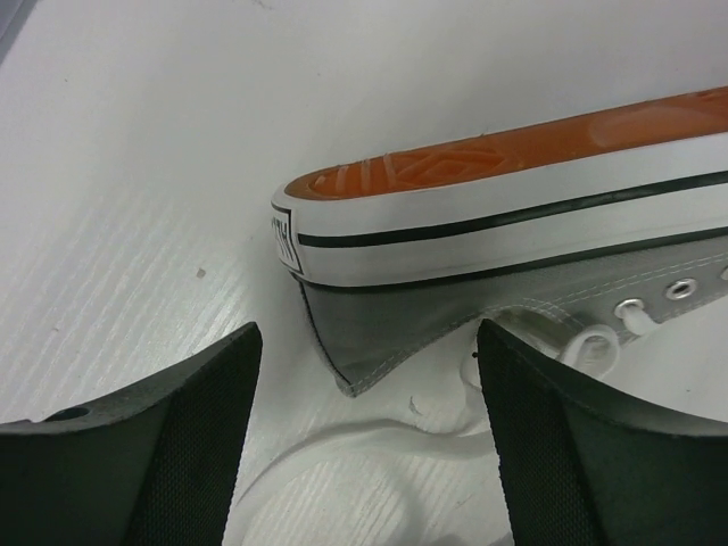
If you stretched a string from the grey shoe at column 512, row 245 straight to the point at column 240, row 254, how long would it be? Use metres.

0.101 meters

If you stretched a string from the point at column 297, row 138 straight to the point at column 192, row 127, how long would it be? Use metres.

0.038 meters

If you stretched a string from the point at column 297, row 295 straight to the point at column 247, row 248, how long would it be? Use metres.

0.025 meters

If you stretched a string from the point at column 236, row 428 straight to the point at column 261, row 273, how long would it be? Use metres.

0.062 meters

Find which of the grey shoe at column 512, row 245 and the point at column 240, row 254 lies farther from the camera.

The point at column 240, row 254

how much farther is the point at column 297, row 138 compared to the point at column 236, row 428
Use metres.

0.043 meters

